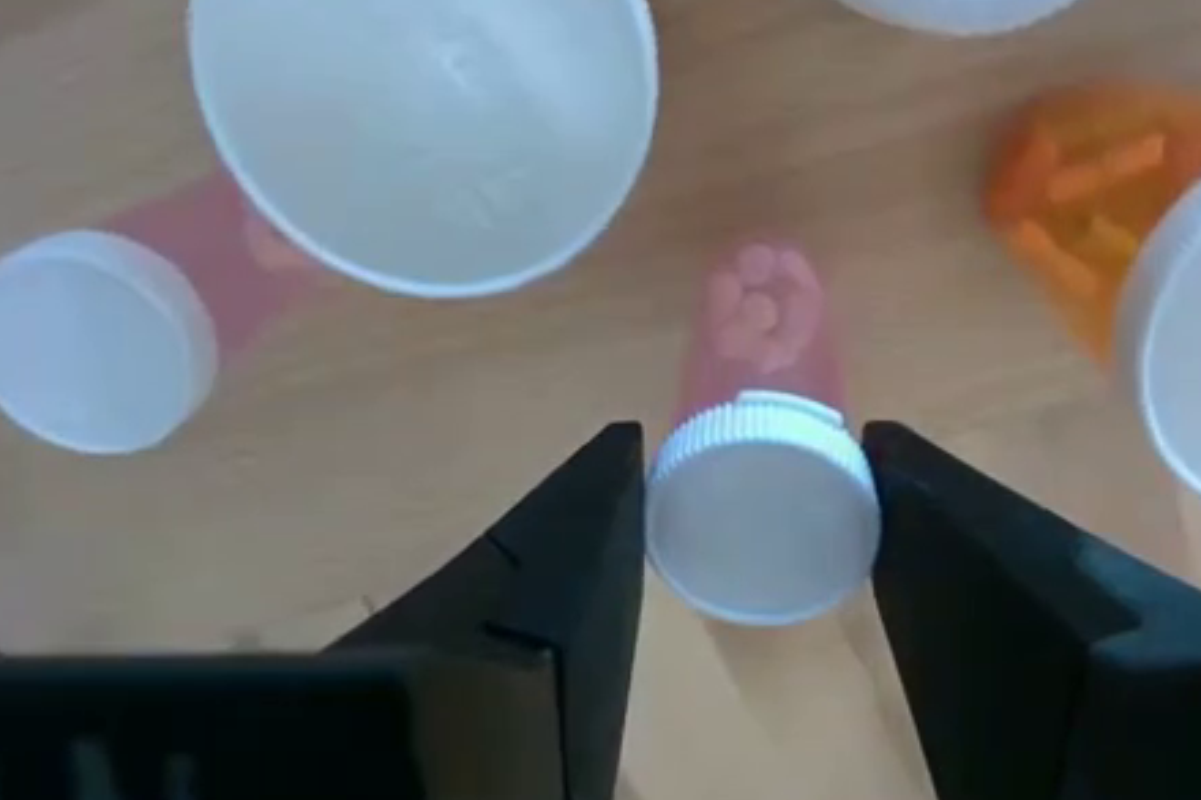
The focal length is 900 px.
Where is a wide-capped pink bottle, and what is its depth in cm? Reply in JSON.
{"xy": [427, 66], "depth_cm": 8.5}
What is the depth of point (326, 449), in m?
0.180
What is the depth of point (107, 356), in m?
0.114
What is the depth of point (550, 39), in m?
0.084
